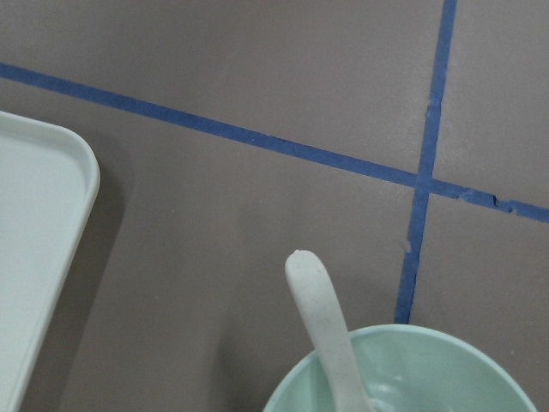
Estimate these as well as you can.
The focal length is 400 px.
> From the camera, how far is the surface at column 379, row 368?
The depth is 219 mm.
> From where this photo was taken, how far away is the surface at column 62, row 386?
Approximately 219 mm.
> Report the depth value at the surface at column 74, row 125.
Approximately 262 mm.
